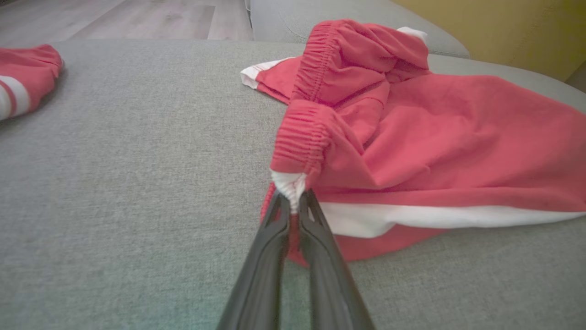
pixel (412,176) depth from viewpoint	14 cm
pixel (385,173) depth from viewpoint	14 cm
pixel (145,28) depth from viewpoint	133 cm
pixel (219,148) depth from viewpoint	15 cm
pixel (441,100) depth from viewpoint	18 cm
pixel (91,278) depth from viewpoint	10 cm
